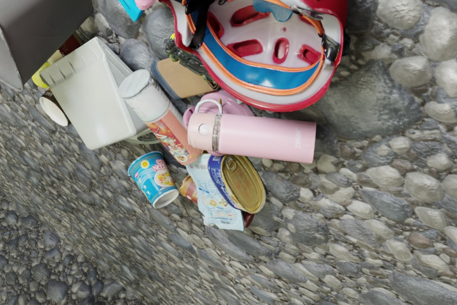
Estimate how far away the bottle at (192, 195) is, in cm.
109.5
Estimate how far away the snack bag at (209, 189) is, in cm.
102.8
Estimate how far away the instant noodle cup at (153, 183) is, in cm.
114.1
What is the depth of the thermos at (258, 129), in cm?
76.9
